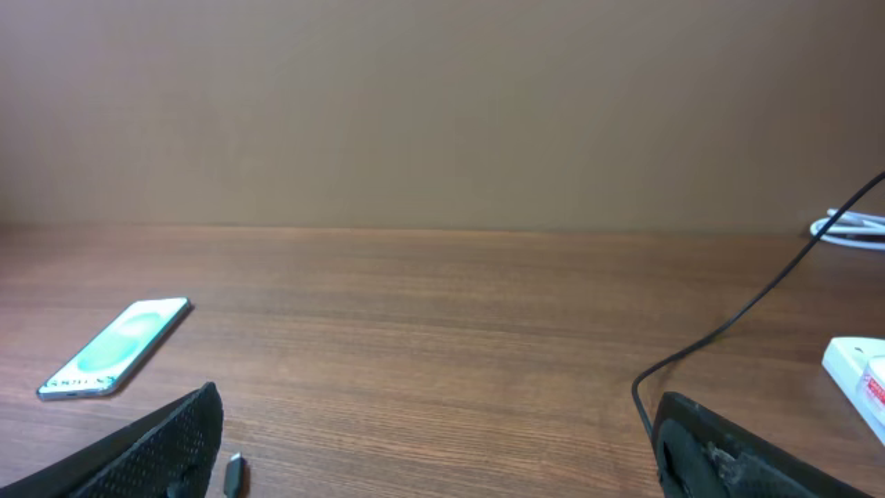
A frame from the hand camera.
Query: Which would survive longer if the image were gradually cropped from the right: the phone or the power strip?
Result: the phone
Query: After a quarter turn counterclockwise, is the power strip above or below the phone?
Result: above
